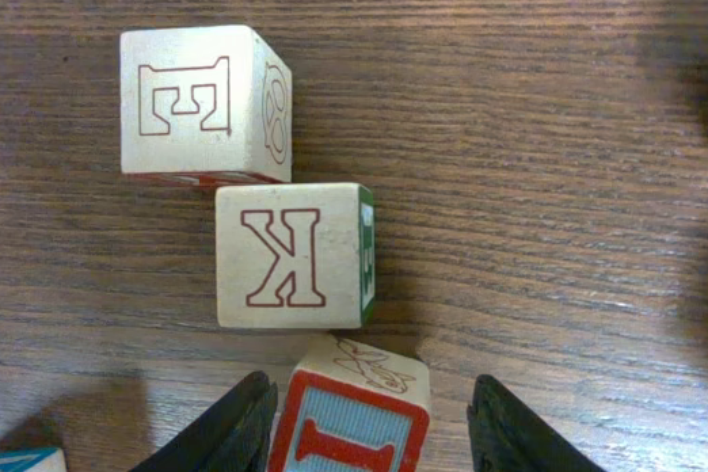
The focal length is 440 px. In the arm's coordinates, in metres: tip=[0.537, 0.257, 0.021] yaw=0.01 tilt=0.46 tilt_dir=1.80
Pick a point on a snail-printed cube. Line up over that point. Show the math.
Snail-printed cube: pixel (205, 77)
Going straight down, the gripper lands at: (368, 396)
Offset right in the image ≈ -0.033 m
Offset up in the image ≈ 0.067 m
Image right, in the arm's axes = (cos(yaw), sin(yaw)) = (cos(0.01), sin(0.01)) = (1.000, 0.010)
Image up, in the arm's axes = (-sin(yaw), cos(yaw)) = (-0.010, 1.000)
Move = offset right × image right + offset up × image up = -0.033 × (1.000, 0.010) + 0.067 × (-0.010, 1.000) = (-0.034, 0.067) m
Goal = tip + move = (0.537, 0.257) + (-0.034, 0.067) = (0.503, 0.324) m
Length of the move = √((-0.034)² + 0.067²) = 0.075 m
Already lined up (within 0.02 m)? 0.075 ≥ 0.02, so no
